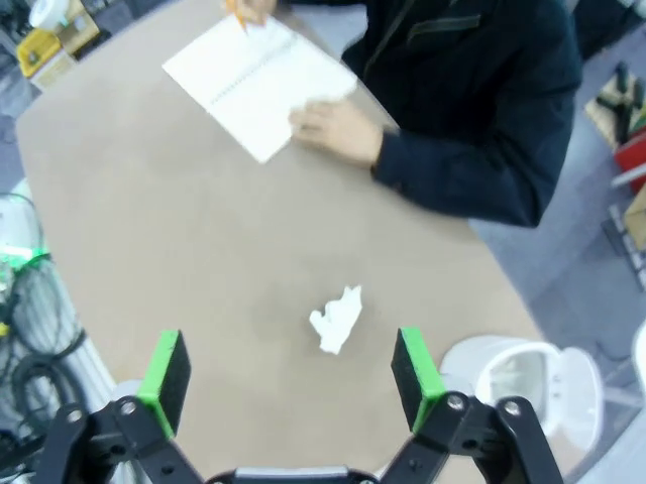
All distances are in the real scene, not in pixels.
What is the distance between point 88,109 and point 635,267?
2300mm

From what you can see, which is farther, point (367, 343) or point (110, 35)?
point (110, 35)

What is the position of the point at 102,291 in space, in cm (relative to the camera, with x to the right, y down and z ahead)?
(-34.7, 6.4, 50.5)

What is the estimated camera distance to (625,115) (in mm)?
1474

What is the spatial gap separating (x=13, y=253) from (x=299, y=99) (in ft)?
2.204

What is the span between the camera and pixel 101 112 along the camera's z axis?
0.547 meters

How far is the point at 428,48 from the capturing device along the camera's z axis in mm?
526

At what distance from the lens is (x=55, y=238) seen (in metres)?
0.514

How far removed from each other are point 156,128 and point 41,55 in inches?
63.19

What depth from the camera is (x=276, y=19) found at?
576mm

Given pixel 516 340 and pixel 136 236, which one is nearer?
pixel 516 340

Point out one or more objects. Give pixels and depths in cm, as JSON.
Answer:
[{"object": "wad", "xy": [336, 318], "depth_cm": 50.2}, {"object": "notebook", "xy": [256, 86], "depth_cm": 55.3}]

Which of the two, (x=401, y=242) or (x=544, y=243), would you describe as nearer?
(x=401, y=242)

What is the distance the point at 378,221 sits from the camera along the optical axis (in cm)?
52.6

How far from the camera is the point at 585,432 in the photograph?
269 millimetres

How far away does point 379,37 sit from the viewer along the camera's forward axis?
617 mm

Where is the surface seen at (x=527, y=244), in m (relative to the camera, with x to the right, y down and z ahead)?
(0.908, -0.031, 1.456)

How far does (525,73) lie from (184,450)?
29.35 inches
